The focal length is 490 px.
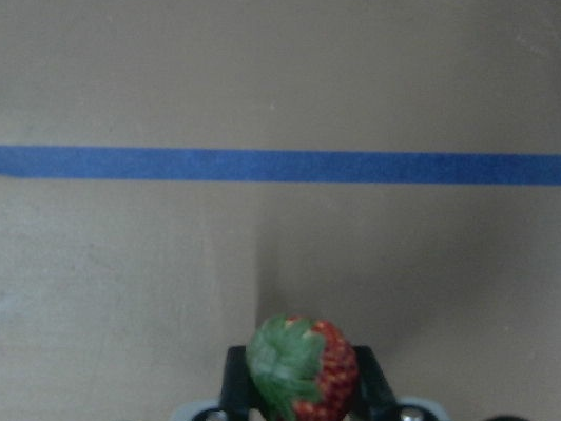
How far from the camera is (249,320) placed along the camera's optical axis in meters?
0.163

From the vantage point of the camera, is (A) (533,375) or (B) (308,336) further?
(A) (533,375)

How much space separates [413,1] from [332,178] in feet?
0.191

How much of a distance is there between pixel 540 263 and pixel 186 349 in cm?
12.1

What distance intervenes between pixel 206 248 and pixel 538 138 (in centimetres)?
11.1

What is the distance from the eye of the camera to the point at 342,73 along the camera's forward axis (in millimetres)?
149

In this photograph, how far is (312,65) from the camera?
0.487ft

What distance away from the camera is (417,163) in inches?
6.15

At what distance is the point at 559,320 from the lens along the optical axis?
17.0cm

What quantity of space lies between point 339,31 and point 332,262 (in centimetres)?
7.2

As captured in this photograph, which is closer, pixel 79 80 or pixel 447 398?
pixel 79 80

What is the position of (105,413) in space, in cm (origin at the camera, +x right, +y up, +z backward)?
(-6.0, -6.9, -16.7)

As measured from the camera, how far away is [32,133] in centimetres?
14.7

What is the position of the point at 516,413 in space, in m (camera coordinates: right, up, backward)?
(0.083, -0.071, -0.176)

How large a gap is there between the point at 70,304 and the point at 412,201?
0.116 metres

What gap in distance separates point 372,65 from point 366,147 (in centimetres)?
2.5

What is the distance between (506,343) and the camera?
0.559 ft

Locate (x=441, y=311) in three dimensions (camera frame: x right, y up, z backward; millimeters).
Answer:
(54, -34, -167)

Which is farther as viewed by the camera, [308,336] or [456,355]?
[456,355]

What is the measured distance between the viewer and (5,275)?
155 mm

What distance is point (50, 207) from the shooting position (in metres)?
0.152
